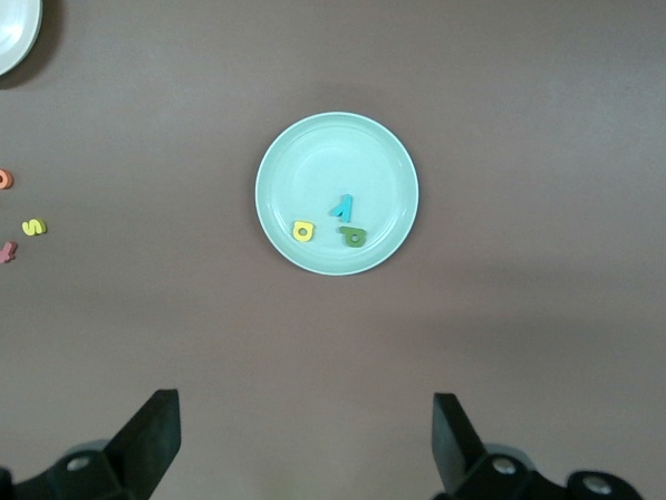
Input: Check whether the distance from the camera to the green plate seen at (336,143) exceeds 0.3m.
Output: Yes
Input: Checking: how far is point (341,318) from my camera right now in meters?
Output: 0.583
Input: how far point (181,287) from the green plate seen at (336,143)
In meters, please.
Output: 0.281
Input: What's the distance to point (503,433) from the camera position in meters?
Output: 0.607
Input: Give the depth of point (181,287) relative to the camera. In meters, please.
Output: 0.582
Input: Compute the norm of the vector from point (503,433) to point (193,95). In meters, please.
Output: 0.617
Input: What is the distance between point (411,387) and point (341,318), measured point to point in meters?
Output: 0.139
